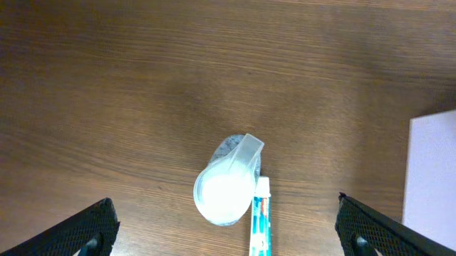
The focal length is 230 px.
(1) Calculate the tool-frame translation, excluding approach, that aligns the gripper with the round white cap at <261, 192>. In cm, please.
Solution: 4.0 cm to the right, then 11.7 cm down
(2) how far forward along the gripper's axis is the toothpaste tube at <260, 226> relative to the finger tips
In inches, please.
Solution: ~4.9 in
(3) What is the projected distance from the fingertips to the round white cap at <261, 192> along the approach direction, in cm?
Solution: ~14.3 cm
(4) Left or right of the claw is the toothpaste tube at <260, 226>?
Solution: right
